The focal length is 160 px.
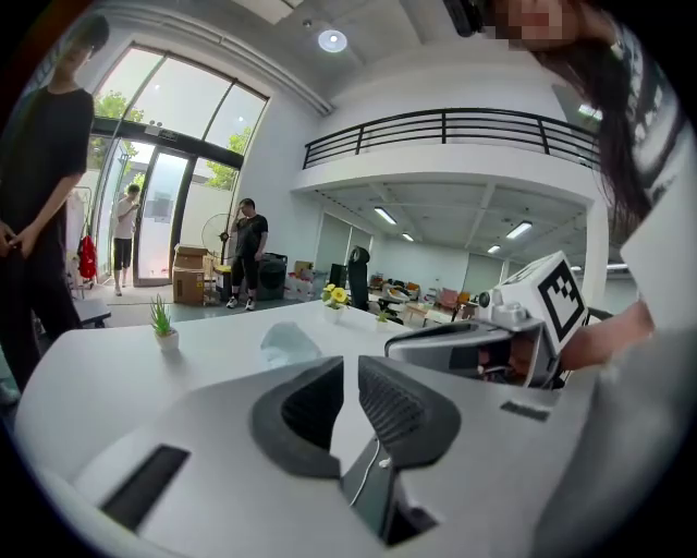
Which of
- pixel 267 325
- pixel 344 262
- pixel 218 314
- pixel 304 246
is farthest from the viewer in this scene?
pixel 344 262

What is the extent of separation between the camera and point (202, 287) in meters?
1.986

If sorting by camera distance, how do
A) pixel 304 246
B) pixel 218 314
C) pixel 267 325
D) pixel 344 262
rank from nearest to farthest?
pixel 267 325
pixel 218 314
pixel 304 246
pixel 344 262

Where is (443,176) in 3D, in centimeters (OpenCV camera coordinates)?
(125.5, -134.8, 181.1)

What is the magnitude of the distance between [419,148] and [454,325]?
2.661 meters

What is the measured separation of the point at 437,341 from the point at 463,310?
217.8 cm

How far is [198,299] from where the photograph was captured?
6.444 feet

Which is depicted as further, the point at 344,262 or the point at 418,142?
the point at 344,262

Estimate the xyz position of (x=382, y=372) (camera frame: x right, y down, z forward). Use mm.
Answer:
(19, 54, 84)

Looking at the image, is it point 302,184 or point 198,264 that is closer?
point 198,264

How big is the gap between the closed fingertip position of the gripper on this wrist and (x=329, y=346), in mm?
414

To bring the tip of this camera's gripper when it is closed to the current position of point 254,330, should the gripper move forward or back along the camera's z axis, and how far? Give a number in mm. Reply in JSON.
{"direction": "forward", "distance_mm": 363}

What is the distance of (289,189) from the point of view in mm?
3306

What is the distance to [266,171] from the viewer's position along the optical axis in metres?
2.807

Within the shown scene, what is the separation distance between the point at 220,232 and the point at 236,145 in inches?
73.74

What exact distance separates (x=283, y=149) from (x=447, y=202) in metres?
3.659

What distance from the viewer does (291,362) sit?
1.106ft

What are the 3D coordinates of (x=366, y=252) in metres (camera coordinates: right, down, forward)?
(0.167, -0.246, 1.629)

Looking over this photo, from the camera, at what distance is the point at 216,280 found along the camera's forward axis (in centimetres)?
225.5

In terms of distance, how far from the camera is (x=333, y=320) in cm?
65.5

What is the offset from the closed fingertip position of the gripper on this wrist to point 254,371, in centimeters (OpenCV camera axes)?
(-22.2, 15.9, 19.7)

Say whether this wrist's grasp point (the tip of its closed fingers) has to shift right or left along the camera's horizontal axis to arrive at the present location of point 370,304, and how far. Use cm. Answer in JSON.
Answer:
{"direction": "right", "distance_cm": 19.5}

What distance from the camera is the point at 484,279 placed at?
4715mm

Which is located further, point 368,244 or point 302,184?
point 368,244

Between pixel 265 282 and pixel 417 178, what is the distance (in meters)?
2.987

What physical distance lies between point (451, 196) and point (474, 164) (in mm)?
1215

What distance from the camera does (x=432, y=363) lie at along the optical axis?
0.112 metres
